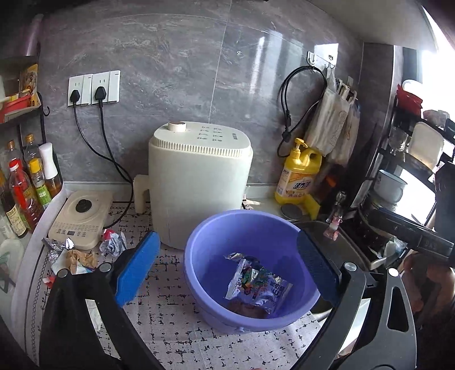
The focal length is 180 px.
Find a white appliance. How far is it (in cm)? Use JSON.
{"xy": [199, 182], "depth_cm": 29.1}
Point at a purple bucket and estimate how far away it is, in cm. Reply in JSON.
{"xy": [199, 242], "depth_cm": 23.4}
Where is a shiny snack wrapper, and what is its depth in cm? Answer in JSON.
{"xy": [256, 285], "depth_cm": 23.2}
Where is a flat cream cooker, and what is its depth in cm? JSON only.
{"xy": [81, 216], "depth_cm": 34.6}
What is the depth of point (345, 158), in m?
0.548
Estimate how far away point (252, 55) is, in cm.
39.4
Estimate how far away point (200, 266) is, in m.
0.262
